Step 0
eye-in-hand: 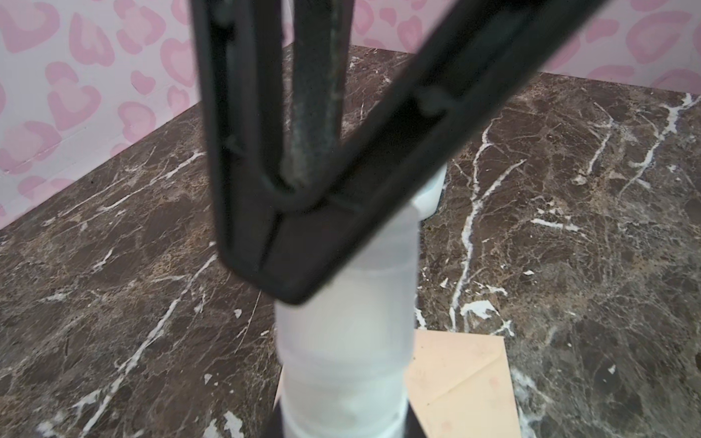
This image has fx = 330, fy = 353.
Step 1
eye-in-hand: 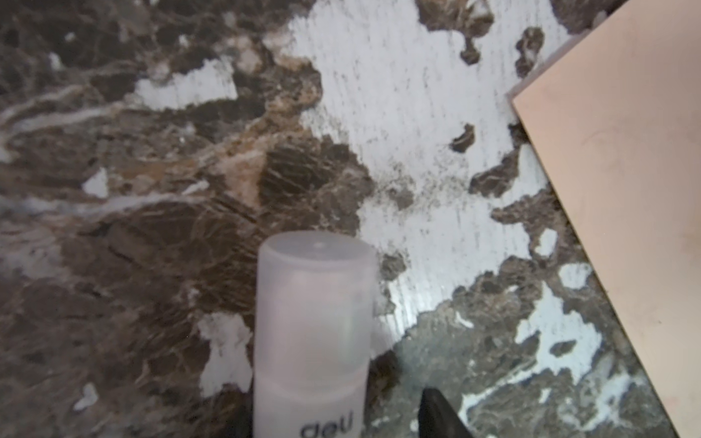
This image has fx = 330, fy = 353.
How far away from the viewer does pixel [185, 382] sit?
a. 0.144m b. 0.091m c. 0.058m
b

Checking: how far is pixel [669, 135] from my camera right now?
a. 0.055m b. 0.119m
b

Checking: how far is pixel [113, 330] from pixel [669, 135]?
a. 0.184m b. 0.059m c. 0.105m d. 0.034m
a

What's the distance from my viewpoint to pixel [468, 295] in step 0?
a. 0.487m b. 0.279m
b

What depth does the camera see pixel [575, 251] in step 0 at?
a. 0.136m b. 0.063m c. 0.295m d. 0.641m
c

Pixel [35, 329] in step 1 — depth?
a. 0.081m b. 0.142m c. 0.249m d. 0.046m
a

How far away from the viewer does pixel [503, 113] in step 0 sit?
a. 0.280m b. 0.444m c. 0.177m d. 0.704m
b

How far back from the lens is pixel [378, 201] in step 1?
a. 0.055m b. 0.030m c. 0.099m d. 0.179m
c

